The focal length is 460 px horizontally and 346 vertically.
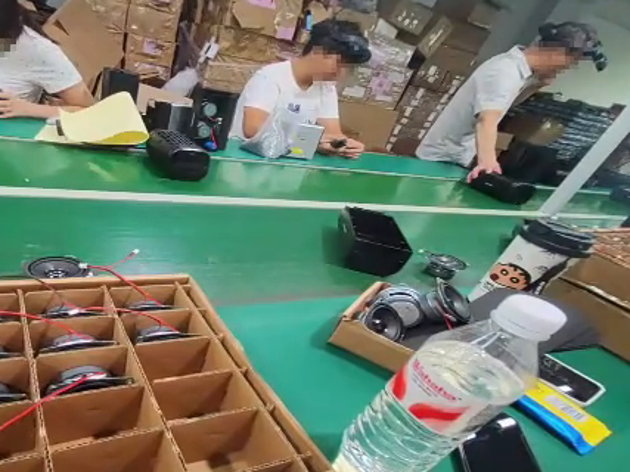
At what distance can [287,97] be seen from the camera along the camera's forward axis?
2069mm

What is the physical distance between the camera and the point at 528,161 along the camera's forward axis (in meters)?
2.753

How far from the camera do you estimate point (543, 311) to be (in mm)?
294

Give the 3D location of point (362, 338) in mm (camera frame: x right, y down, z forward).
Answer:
(48, 151, 513)

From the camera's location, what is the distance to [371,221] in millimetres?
916

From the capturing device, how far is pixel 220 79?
4287 millimetres

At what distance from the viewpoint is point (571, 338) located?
1.956 ft

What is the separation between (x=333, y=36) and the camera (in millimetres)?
1890

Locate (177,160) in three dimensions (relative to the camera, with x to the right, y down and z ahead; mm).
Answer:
(-301, -213, 966)

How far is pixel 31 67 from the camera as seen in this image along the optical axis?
130.3 centimetres

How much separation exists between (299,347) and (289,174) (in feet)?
4.010

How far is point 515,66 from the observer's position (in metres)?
2.476

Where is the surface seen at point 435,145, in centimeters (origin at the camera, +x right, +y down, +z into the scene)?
(65.0, -67.5, 287.0)
